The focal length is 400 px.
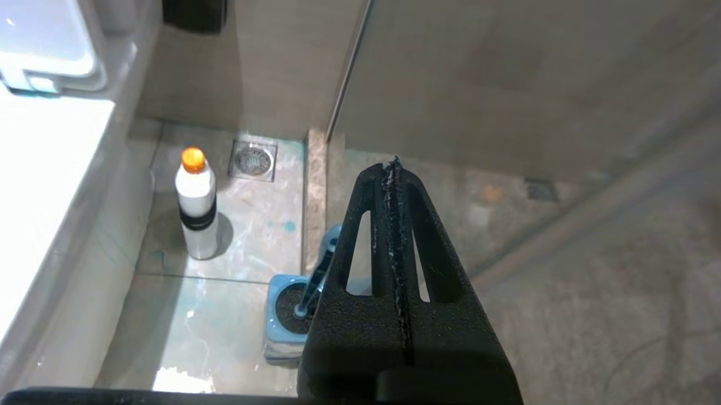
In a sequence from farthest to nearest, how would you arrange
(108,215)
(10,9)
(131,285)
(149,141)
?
(149,141), (131,285), (108,215), (10,9)

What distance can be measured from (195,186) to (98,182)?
6.49 inches

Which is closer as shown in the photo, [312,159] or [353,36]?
[353,36]

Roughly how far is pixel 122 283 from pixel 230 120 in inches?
16.12

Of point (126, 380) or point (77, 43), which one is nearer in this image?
point (77, 43)

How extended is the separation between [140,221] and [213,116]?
28.8 centimetres

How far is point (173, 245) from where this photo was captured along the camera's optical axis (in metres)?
0.74

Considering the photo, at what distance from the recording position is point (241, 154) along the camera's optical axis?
89.4 centimetres

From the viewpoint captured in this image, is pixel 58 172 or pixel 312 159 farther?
pixel 312 159

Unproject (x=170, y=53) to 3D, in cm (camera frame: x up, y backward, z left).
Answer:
(28.0, -73.3, 35.8)

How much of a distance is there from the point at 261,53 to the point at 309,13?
0.409 ft

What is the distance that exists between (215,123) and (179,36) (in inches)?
8.88

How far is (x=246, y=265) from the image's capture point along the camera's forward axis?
768 millimetres

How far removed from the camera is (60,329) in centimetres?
45.5

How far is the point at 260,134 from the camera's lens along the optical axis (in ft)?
3.06

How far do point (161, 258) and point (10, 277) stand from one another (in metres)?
0.44

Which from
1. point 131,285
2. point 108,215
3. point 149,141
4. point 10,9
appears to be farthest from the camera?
point 149,141

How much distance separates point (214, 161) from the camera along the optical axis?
2.840 feet

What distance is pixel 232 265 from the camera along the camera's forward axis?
0.76m

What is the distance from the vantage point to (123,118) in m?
0.45

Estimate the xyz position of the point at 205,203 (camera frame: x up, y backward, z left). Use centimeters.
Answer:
(-0.2, -59.4, 23.5)

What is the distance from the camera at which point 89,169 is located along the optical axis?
0.38 meters

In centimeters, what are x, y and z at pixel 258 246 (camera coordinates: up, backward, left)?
(-8.9, -79.4, 20.6)
